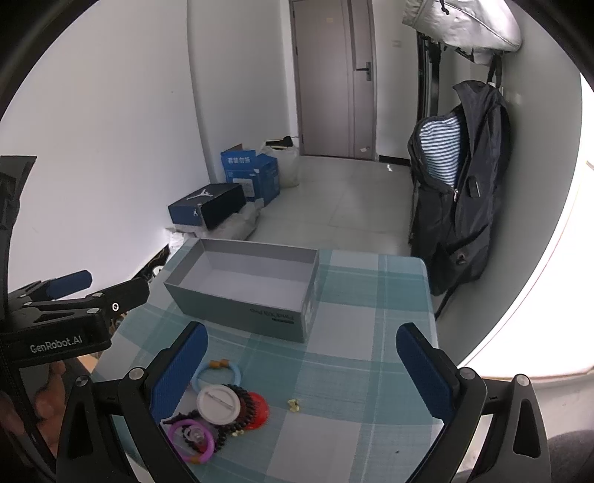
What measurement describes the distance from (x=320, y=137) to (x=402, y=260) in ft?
7.581

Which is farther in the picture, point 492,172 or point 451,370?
point 492,172

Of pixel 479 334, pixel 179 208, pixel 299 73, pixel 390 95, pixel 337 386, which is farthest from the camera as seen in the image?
pixel 299 73

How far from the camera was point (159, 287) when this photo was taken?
326mm

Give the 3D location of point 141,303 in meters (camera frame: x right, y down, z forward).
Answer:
(-0.108, 0.031, 0.123)

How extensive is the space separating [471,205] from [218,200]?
3.307ft

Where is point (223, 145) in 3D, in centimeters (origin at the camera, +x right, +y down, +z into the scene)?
(-53.4, -74.5, 133.8)

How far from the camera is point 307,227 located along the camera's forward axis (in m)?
1.229

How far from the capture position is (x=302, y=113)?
6.983 ft

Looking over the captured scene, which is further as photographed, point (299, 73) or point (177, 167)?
point (299, 73)

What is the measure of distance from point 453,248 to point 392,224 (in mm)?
877

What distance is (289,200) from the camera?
1.485m

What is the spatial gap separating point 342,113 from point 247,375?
2.436m

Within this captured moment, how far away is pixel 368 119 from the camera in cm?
194.8

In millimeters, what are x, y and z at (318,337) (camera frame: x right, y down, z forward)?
(17, 93, 255)

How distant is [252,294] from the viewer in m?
0.309

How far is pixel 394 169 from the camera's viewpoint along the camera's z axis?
1952mm

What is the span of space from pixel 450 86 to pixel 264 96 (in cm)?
157.4

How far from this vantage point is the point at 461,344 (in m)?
0.417

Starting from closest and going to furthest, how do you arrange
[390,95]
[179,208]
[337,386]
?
[337,386] → [179,208] → [390,95]

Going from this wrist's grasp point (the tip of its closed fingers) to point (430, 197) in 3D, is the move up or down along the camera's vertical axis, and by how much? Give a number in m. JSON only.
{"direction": "up", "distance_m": 0.155}

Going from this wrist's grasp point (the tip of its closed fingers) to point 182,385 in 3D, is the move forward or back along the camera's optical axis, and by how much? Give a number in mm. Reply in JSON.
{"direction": "back", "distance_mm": 57}

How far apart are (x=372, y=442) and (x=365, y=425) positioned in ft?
0.067

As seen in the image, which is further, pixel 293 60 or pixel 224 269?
pixel 293 60

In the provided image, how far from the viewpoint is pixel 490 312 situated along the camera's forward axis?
321mm

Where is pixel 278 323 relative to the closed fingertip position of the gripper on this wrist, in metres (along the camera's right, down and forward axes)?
(-0.028, 0.033, 0.104)

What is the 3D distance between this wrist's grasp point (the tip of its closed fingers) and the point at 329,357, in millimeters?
131
